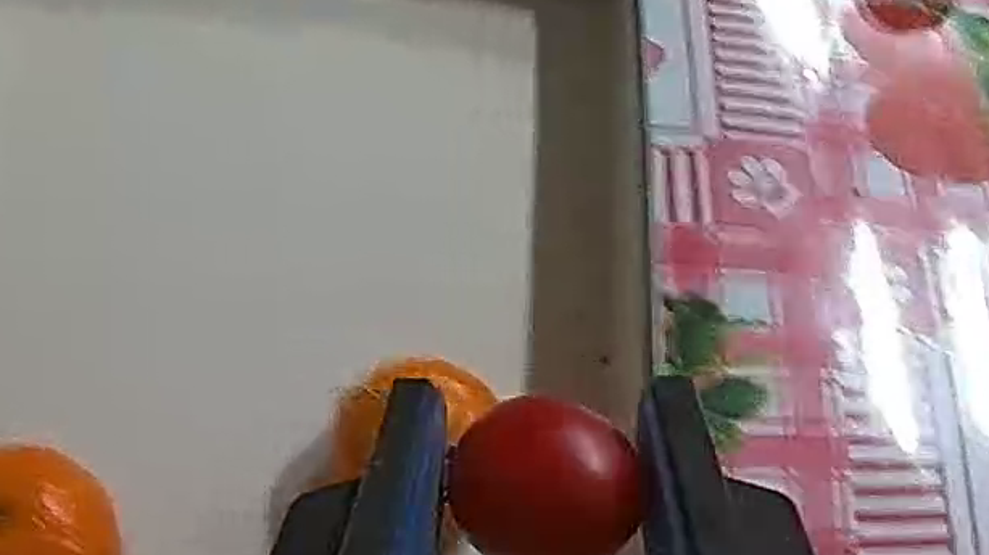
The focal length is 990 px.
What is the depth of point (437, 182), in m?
0.244
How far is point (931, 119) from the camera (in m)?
0.282
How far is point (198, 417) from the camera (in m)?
0.198
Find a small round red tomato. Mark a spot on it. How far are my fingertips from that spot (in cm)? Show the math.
Where the fingertips would meet: pixel (535, 420), depth ≈ 13.1 cm
Small round red tomato: pixel (546, 475), depth ≈ 10.6 cm
Ahead = object depth − fingertip depth = 10.6 − 13.1 = -2.5 cm
Right of the fingertips ≈ 0.1 cm
Down from the fingertips ≈ 0.0 cm
Straight-line distance = √(ahead² + right² + down²) = √((-2.5)² + 0.1² + 0.0²) = 2.5 cm
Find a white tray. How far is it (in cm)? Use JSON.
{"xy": [161, 142], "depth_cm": 24.1}
